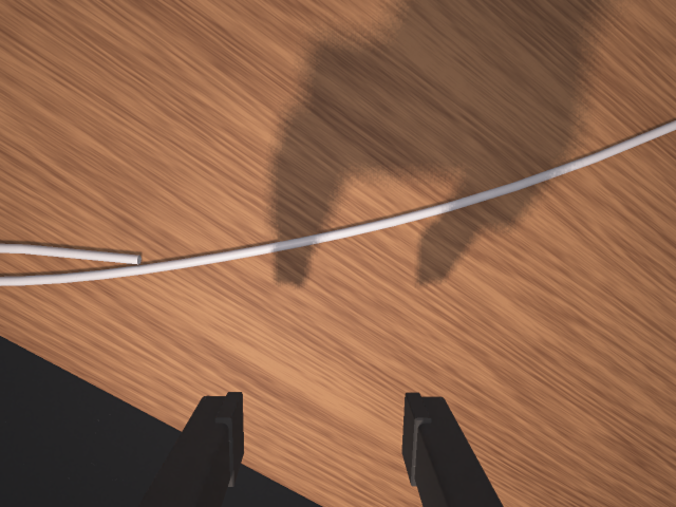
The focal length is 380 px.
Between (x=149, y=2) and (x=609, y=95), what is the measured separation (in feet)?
0.822

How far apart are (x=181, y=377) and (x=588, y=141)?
0.898ft

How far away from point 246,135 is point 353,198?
0.067 m

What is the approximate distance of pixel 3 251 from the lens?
0.659ft

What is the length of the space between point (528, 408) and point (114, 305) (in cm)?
26.1

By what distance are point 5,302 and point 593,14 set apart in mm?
358

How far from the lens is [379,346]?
230 millimetres

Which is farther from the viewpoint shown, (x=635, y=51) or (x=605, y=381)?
(x=605, y=381)

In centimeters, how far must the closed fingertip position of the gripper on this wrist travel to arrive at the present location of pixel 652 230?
22.8

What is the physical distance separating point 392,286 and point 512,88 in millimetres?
129

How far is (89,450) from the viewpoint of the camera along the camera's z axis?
1.098 meters

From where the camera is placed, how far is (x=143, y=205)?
0.206 metres

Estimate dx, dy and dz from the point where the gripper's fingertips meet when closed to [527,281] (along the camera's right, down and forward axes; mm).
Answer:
(120, -44, 92)

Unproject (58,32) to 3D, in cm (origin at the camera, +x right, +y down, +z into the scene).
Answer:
(-13.9, -11.0, 18.9)

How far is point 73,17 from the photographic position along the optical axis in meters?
0.188

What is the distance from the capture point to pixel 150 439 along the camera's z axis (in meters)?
1.105

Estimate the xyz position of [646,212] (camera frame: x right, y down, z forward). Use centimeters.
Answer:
(18.5, -2.4, 22.6)

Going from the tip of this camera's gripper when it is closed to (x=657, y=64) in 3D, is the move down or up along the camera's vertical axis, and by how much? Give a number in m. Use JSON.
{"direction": "up", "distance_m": 0.167}

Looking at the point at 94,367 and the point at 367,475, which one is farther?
the point at 367,475

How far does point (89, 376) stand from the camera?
0.221 meters

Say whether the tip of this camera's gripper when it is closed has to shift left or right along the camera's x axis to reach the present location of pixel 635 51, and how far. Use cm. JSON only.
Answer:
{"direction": "right", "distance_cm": 16.9}

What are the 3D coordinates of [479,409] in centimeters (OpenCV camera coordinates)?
(9.0, 9.9, 24.2)

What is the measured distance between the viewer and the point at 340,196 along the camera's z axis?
21.3 centimetres

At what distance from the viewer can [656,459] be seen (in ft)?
0.847
